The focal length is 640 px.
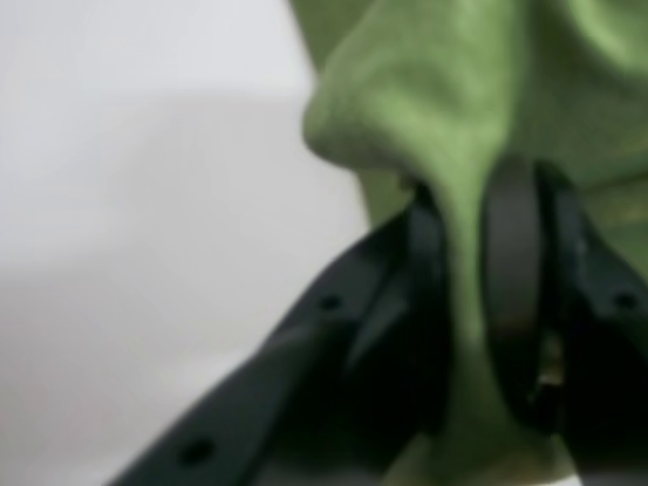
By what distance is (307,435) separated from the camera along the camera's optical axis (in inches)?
2.87

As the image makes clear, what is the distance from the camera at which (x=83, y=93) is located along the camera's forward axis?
0.939ft

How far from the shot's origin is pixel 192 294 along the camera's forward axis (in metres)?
0.269

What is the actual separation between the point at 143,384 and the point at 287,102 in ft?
0.440

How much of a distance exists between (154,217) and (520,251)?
20.6 cm

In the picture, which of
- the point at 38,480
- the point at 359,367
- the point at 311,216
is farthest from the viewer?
the point at 38,480

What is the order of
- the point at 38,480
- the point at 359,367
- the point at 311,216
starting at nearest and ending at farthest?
the point at 359,367 → the point at 311,216 → the point at 38,480

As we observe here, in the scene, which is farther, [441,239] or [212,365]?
[212,365]

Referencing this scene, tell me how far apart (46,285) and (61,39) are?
4.05 inches

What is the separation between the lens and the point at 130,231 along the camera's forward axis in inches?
11.07

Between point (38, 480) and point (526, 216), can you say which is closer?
point (526, 216)

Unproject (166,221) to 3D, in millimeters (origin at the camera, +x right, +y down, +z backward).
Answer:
(-58, -8, -271)

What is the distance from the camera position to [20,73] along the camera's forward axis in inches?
11.95

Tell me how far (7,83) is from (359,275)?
0.261 metres

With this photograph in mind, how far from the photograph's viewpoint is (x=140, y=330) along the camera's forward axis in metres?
0.286

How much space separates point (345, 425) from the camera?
0.268 ft

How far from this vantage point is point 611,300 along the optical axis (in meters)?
0.080

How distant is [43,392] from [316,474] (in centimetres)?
27.3

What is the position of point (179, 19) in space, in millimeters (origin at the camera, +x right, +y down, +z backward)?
(-50, -83, -256)

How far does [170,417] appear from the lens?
0.282m

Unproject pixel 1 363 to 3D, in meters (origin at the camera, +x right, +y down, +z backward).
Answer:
(-0.139, 0.054, -0.330)

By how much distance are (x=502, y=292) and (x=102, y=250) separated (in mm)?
229
